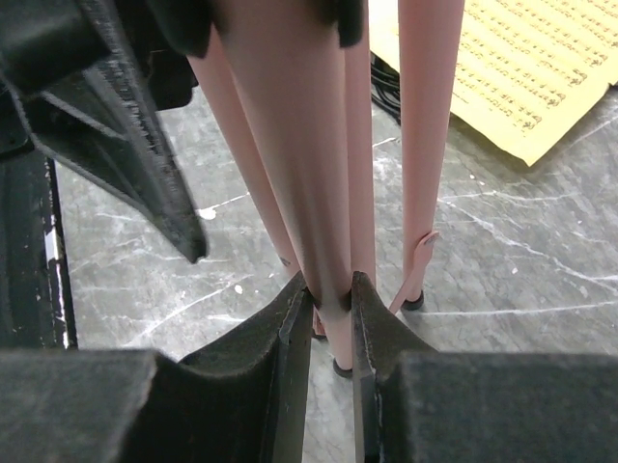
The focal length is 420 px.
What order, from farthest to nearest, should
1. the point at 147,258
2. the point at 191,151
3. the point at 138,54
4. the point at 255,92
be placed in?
the point at 191,151 → the point at 147,258 → the point at 138,54 → the point at 255,92

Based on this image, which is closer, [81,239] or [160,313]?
[160,313]

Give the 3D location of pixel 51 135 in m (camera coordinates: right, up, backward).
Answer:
(-0.086, 0.032, -0.149)

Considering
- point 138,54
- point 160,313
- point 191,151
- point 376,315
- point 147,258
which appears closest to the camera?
point 376,315

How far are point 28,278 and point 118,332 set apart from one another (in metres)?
0.102

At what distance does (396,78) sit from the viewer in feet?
1.341

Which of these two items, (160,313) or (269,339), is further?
(160,313)

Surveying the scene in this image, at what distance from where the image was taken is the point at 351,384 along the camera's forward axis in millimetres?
307

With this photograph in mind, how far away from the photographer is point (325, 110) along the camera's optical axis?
0.070m

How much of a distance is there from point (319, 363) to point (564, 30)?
412mm

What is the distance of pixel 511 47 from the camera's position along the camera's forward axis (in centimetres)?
39.7

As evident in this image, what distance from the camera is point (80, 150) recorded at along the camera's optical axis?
146mm

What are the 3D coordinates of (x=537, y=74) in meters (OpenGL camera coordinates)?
(0.218, 0.150, -0.379)

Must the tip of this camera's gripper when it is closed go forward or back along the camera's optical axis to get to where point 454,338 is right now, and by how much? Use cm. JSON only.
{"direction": "forward", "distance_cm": 16.1}

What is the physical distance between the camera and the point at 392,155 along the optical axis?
38.9 cm

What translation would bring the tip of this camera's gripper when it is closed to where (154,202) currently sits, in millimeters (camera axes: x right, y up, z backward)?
(-50, 26, 32)

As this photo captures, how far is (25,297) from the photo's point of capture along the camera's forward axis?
1.226 ft

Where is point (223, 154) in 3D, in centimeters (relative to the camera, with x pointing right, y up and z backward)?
(-8.1, 7.4, -41.3)

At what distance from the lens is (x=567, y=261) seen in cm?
32.2

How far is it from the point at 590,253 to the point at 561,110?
0.132 meters

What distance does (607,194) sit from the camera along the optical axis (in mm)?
342

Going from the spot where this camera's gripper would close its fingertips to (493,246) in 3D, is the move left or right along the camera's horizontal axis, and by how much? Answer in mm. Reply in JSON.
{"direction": "right", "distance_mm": 146}

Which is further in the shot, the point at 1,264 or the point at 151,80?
the point at 1,264

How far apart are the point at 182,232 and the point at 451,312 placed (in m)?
0.258

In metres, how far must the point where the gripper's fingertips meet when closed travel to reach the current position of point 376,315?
0.052

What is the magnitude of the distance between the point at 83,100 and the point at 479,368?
0.135 metres
